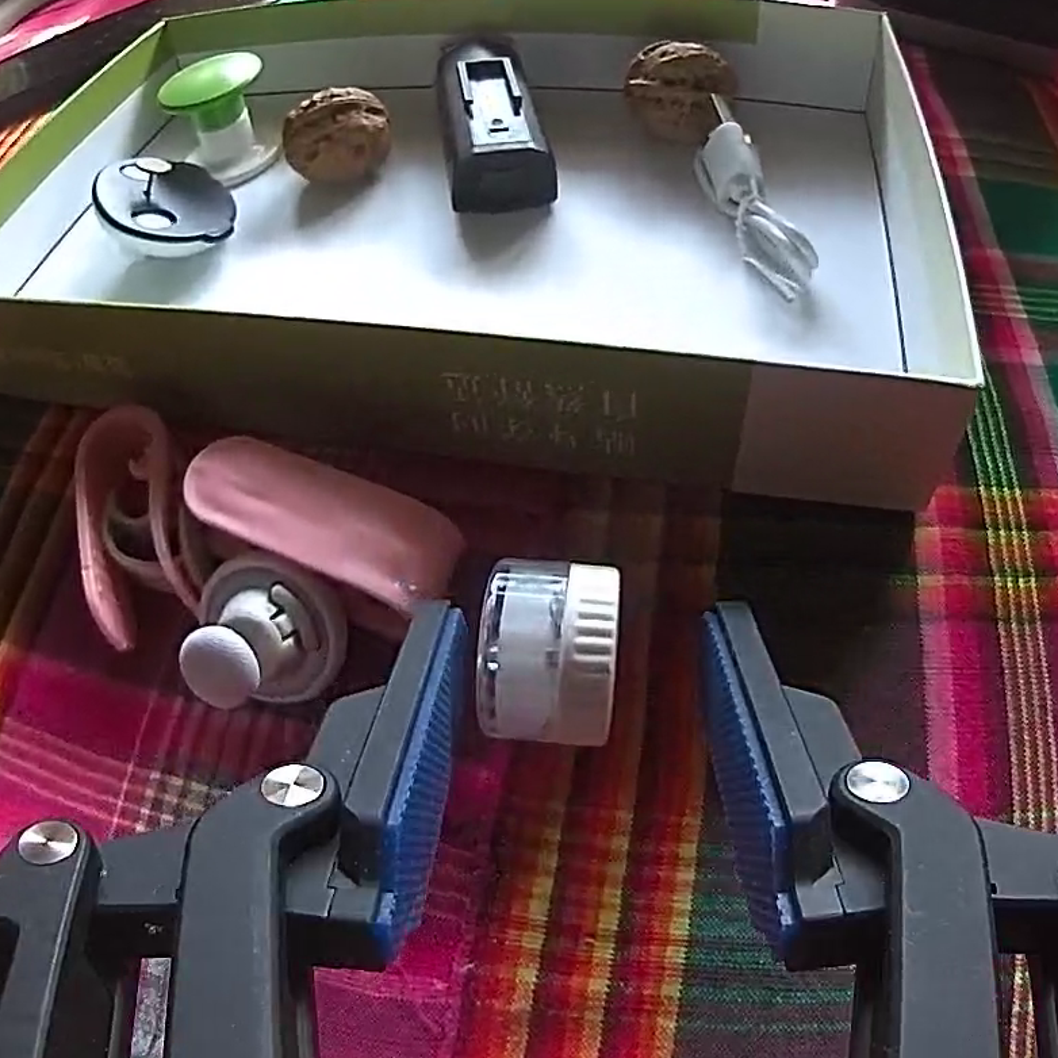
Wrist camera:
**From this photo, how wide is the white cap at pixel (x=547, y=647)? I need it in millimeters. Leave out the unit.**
19

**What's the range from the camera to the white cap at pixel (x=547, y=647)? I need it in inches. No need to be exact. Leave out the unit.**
4

